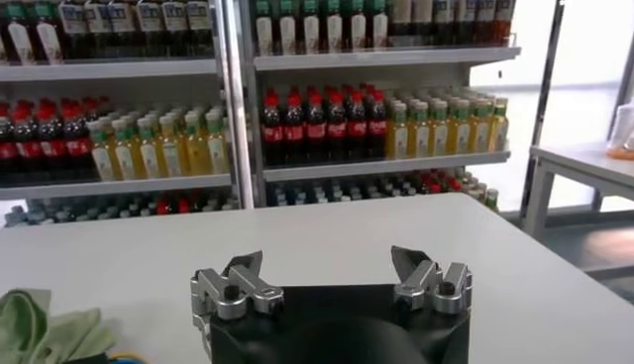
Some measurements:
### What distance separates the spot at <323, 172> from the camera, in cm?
roughly 111.3 cm

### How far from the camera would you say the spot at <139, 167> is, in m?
roughly 1.065 m

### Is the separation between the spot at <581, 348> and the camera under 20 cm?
no

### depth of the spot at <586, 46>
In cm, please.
roughly 170.7 cm

